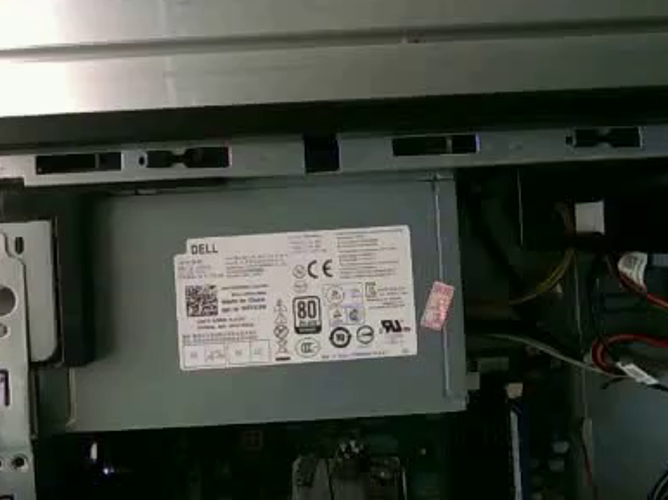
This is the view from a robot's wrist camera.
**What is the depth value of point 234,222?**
22.2 cm.

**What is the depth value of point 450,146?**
21.9 cm.

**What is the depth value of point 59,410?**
21.6 cm.

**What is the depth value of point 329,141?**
21.5 cm.

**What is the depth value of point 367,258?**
22.6 cm.

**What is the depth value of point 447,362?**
22.9 cm.

